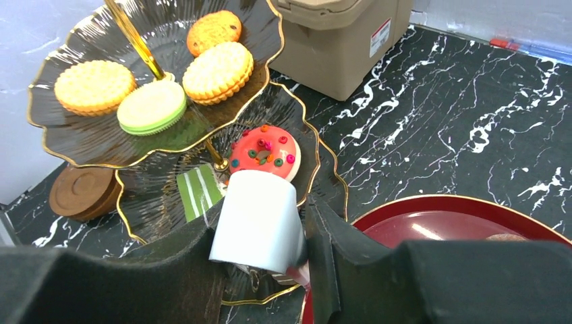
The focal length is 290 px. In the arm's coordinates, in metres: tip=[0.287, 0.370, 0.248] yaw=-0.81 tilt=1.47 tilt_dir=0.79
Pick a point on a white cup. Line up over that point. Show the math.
White cup: at (259, 241)
Spot straight below the gripper: (325, 288)
Error right in the picture ≈ 0.005 m, after correcting for the viewing angle (in raw pixels, the point is left of the landing spot)
Error up in the picture ≈ -0.034 m, after correcting for the viewing angle (in raw pixels, the point is above the landing spot)
Picture right, in the arm's axes = (cos(yaw), sin(yaw)) = (cos(-0.81), sin(-0.81)) = (0.689, -0.724)
Picture up, in the arm's axes = (-sin(yaw), cos(yaw)) = (0.724, 0.689)
Move = error right × picture right + error up × picture up = 0.005 × (0.689, -0.724) + (-0.034) × (0.724, 0.689) = (-0.021, -0.027) m
Target = tip + move = (0.287, 0.370) + (-0.021, -0.027) = (0.266, 0.343) m
Length of the move = √((-0.021)² + (-0.027)²) = 0.034 m
Lined up before moving (within 0.02 m)? 0.034 ≥ 0.02, so no
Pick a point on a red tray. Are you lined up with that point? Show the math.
Red tray: at (440, 216)
Spot straight below the gripper: (325, 288)
Error right in the picture ≈ 0.142 m
Error up in the picture ≈ 0.071 m
Picture right, in the arm's axes = (cos(yaw), sin(yaw)) = (cos(-0.81), sin(-0.81)) = (0.689, -0.724)
Picture up, in the arm's axes = (-sin(yaw), cos(yaw)) = (0.724, 0.689)
Move = error right × picture right + error up × picture up = 0.142 × (0.689, -0.724) + 0.071 × (0.724, 0.689) = (0.149, -0.054) m
Target = tip + move = (0.287, 0.370) + (0.149, -0.054) = (0.436, 0.316) m
Length of the move = √(0.149² + (-0.054)²) = 0.158 m
Lined up (within 0.02 m)? 0.158 ≥ 0.02, so no
